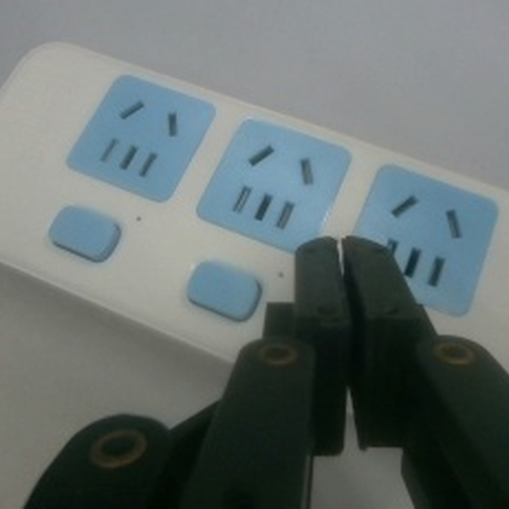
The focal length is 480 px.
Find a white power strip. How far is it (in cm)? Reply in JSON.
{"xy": [139, 188], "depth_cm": 13.4}
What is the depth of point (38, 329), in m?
0.152
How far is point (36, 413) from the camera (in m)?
0.144
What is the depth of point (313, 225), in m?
0.128
